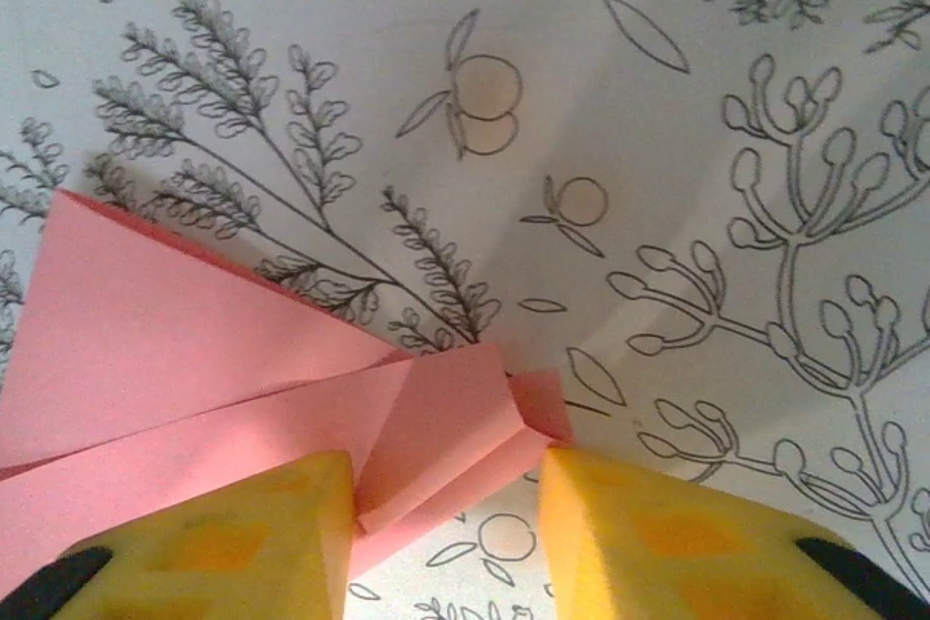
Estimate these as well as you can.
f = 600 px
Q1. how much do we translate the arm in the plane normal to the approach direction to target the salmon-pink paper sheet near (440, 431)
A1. 0.2 centimeters left; 1.0 centimeters up

